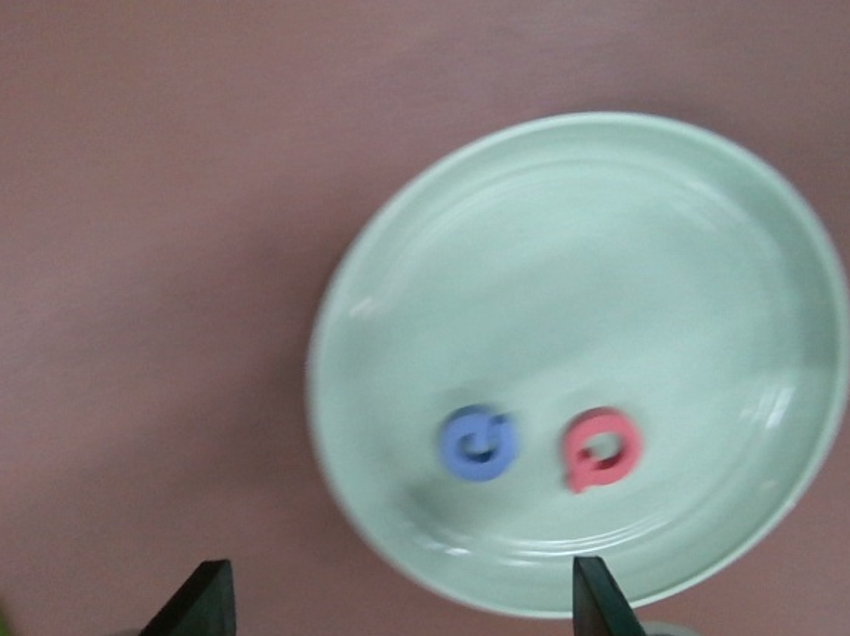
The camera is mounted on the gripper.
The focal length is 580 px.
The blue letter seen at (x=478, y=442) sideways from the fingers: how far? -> right by 27 mm
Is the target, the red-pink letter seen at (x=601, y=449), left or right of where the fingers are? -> right
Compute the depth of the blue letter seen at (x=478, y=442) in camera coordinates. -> 233 mm
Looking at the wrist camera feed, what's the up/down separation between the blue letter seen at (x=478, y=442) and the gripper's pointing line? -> up by 17 mm
